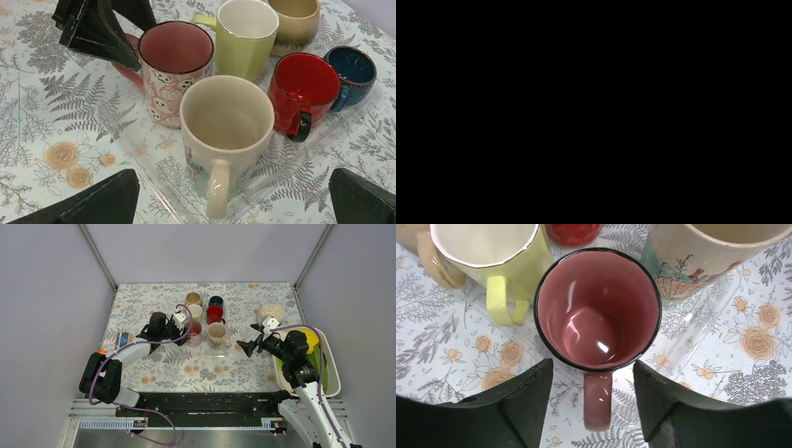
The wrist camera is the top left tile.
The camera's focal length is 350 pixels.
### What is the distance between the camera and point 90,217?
Roughly 10.5cm

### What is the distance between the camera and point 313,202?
Roughly 42.5cm

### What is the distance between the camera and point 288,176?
Roughly 44.7cm

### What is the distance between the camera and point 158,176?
Roughly 44.1cm

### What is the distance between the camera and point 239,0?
Roughly 48.0cm

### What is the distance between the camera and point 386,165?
Roughly 46.1cm

